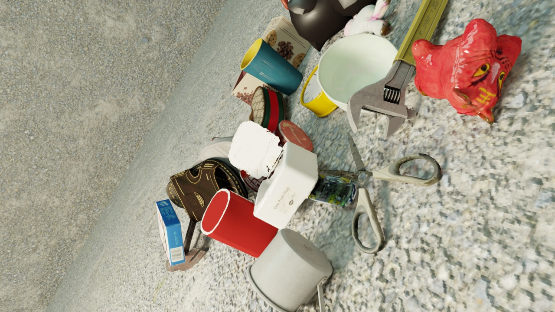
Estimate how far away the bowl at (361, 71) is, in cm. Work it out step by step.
Endpoints: (325, 93), (387, 39)
Physical size: about 11.9 cm
Apparent size = sqrt((387 - 325)^2 + (93 - 39)^2) = 82 px
Focal length: about 400 px
Distance = focal length * physical size / apparent size = 400 * 11.9 / 82 = 58.0 cm
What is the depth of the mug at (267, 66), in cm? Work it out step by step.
Endpoints: (247, 51), (300, 84)
Physical size: about 13.5 cm
Apparent size = sqrt((300 - 247)^2 + (84 - 51)^2) = 62 px
Distance = focal length * physical size / apparent size = 400 * 13.5 / 62 = 87.1 cm
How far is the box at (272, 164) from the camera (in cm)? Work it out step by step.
Endpoints: (228, 152), (309, 195)
Physical size: about 14.2 cm
Apparent size = sqrt((309 - 228)^2 + (195 - 152)^2) = 92 px
Distance = focal length * physical size / apparent size = 400 * 14.2 / 92 = 61.7 cm
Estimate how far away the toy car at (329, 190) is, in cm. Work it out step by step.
Endpoints: (315, 185), (355, 195)
Physical size: about 5.6 cm
Apparent size = sqrt((355 - 315)^2 + (195 - 185)^2) = 41 px
Distance = focal length * physical size / apparent size = 400 * 5.6 / 41 = 54.6 cm
